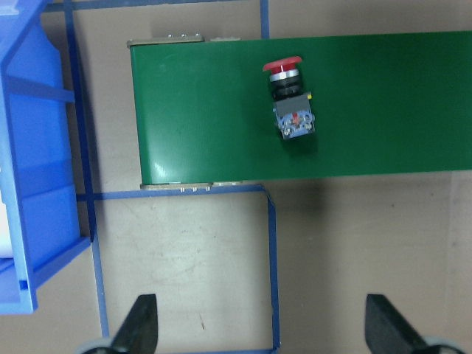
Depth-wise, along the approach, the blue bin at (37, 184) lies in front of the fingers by 20.3 centimeters.
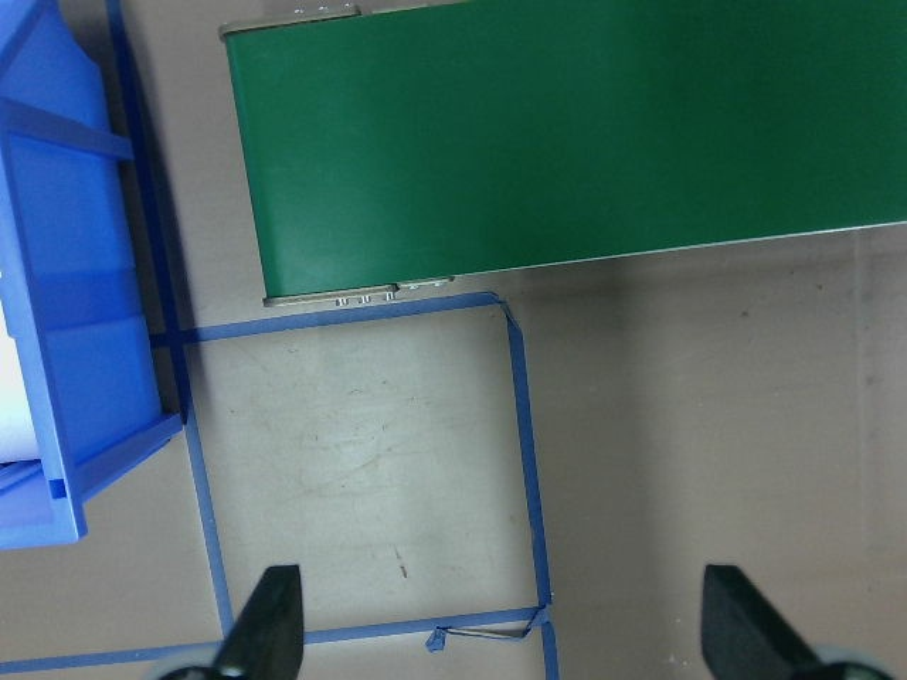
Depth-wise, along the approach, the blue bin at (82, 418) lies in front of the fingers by 20.8 centimeters.
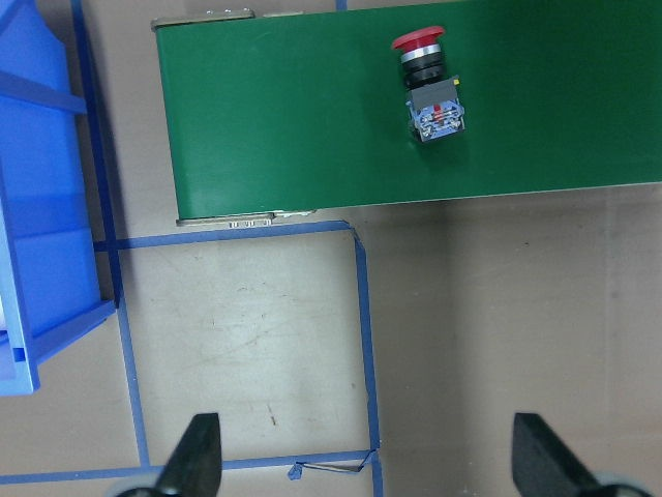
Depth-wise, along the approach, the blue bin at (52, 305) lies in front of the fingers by 22.2 centimeters.
